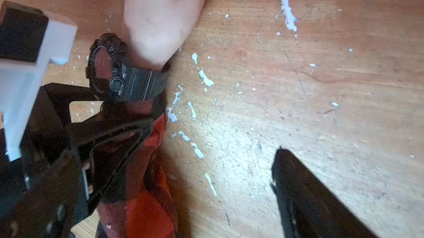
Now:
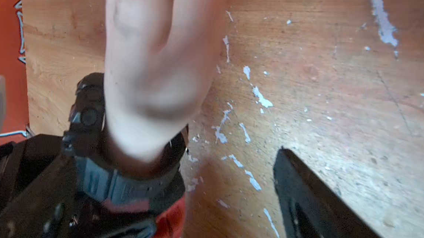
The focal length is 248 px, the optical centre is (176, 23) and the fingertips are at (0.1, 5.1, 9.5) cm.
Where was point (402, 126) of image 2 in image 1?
[300, 89]
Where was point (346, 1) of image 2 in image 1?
out of view
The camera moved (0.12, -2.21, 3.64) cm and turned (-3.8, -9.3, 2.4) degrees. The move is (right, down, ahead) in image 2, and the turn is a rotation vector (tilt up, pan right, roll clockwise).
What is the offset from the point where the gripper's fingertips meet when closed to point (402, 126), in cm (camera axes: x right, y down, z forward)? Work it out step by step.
Match in image 1: (300, 89)
Lens distortion: small
Corrected for the turn = (300, 89) rotated by (3.8, 9.3, -2.4) degrees = (355, 71)
Shift in y = 71 - 126 = -55 px
Pixels from centre = 71 - 23 = 48 px
Depth = (focal length * move down - pixels from centre * move ahead) / shift = (248 * (-2.21) - 48 * 3.64) / (-55) = (-548.08 - 174.72) / (-55) = -722.8 / (-55) = 13.1 cm
Right of the camera ~ 12.0 cm
Down from the camera ~ 5.1 cm
From the fingertips = (right, down, depth) - fingertips = (12.0, 5.1, 13.1) - (0.1, 5.1, 9.5) = (11.9, 0.0, 3.6) cm
Between the fingers? no
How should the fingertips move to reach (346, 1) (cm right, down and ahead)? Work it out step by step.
Match in image 1: out of view, so can't triangulate
Depth by eye ~ 14.7 cm
Right of the camera = (x - centre x) * depth / focal length = (346 - 176) * 14.7 / 248 = 10.1 cm
Down from the camera = (y - centre y) * depth / focal length = (1 - 23) * 14.7 / 248 = -1.3 cm
From the fingertips = (right, down, depth) - fingertips = (10.1, -1.3, 14.7) - (0.1, 5.1, 9.5) = (10.0, -6.4, 5.2) cm
Between the fingers? no
